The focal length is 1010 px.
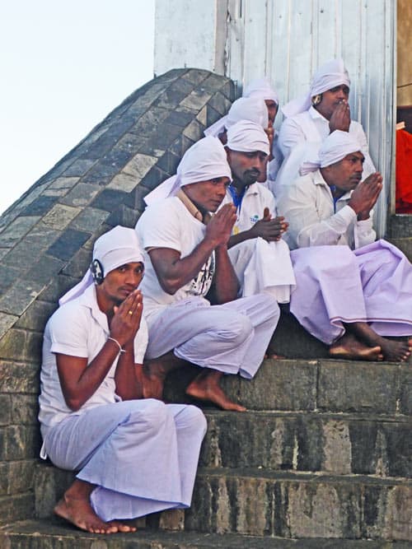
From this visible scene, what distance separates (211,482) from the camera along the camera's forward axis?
4.92 metres

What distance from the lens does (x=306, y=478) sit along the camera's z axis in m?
4.92

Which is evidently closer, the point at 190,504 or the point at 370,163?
the point at 190,504

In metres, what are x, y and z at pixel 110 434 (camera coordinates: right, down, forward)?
(-0.45, 0.76, 4.77)

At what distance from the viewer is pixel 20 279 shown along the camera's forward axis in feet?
17.3

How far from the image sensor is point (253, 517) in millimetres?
4844

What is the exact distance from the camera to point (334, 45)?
8266mm

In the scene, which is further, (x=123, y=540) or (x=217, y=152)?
(x=217, y=152)

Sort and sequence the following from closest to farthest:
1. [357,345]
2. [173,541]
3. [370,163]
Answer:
[173,541] < [357,345] < [370,163]

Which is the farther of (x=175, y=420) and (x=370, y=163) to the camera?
(x=370, y=163)

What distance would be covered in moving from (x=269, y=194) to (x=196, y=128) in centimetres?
100

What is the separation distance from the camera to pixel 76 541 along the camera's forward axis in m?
4.63

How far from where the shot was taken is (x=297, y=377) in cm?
550

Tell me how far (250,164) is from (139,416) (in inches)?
91.7

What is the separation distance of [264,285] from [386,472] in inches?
55.3

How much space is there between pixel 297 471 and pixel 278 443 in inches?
6.7

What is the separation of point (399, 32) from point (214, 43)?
3196 mm

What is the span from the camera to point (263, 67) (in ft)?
27.8

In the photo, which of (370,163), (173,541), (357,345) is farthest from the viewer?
(370,163)

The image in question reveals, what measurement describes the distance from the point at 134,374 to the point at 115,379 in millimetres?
117

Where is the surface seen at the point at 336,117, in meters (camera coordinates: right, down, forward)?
(0.97, -1.17, 7.52)

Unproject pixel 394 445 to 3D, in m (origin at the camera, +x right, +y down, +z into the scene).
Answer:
(0.94, 0.85, 5.02)

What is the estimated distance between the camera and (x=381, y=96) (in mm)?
8102
